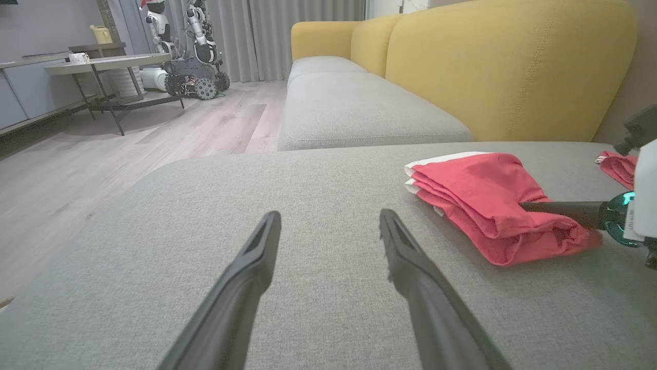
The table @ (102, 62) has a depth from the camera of one thousand five hundred twelve millimetres.
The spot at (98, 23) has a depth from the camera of two thousand three hundred ninety-three millimetres.
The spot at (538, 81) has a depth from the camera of five hundred eighty-eight millimetres.
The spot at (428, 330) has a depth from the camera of sixty-five millimetres.
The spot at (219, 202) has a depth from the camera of three hundred forty-three millimetres.
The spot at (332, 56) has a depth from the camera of two thousand five hundred fifty-nine millimetres.
